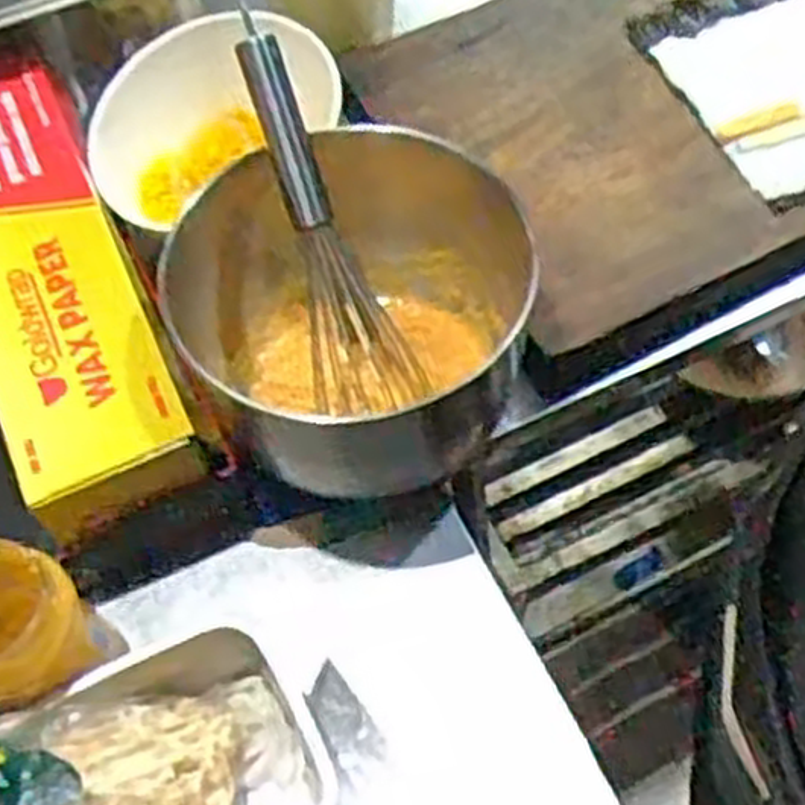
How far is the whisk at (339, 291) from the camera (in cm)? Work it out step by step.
Edges: (242, 8), (421, 402)
Real span ≈ 27.2 cm
Apparent span = sqrt((421 - 242)^2 + (402 - 8)^2) = 433 px
Focal length ≈ 1150 px
Distance from the camera = focal length * real span / apparent span = 1150 * 27.2 / 433 = 72.2 cm
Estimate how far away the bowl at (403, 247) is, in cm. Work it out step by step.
Edges: (157, 297), (537, 297)
Real span ≈ 23.5 cm
Apparent span = 537 - 157 = 380 px
Distance from the camera = focal length * real span / apparent span = 1150 * 23.5 / 380 = 71.1 cm
